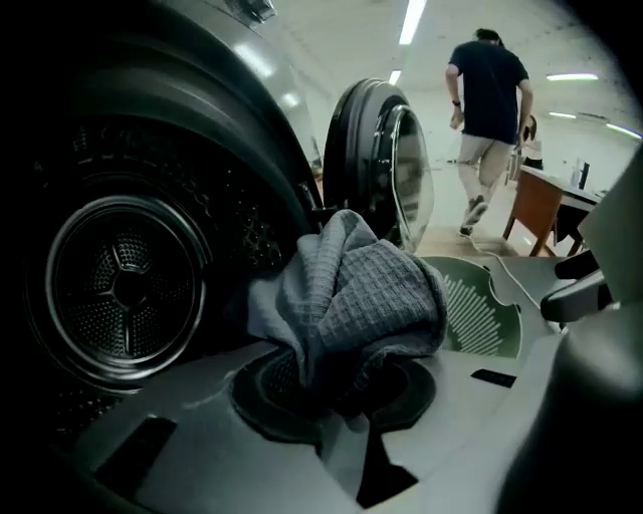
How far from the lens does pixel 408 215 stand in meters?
0.243

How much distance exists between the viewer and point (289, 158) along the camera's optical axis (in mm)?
147

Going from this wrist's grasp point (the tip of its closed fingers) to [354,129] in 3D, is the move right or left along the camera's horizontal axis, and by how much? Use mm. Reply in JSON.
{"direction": "right", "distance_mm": 27}

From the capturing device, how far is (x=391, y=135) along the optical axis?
17.9 centimetres

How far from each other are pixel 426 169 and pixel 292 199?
1.273 feet

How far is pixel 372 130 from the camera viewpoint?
0.166 meters

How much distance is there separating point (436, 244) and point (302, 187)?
115.4 cm

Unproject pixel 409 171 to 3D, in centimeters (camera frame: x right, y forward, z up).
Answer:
(15.1, 23.4, 15.7)

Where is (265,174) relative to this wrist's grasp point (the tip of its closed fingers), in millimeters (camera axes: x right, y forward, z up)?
(-65, 18, 133)

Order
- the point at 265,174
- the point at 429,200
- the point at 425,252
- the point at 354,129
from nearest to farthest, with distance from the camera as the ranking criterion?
the point at 265,174 < the point at 354,129 < the point at 429,200 < the point at 425,252

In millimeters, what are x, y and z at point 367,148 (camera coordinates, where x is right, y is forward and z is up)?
(54, 170, 144)

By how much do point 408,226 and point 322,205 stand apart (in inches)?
6.20

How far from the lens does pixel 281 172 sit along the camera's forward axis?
0.139 metres

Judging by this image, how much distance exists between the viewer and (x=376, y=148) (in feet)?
0.583

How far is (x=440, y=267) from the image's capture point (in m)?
0.348

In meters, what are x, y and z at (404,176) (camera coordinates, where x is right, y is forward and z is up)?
(0.130, 0.219, 0.135)

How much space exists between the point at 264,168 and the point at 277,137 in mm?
40

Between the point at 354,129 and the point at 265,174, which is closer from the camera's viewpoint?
the point at 265,174

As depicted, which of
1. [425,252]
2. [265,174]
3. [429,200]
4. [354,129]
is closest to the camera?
[265,174]

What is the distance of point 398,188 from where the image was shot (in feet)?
0.674

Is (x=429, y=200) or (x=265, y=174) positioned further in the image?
(x=429, y=200)

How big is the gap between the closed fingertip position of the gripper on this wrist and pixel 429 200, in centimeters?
42.3

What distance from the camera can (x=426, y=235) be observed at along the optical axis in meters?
1.113

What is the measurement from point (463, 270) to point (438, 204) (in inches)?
79.16

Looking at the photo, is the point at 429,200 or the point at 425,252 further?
the point at 425,252

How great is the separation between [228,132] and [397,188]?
0.706 ft
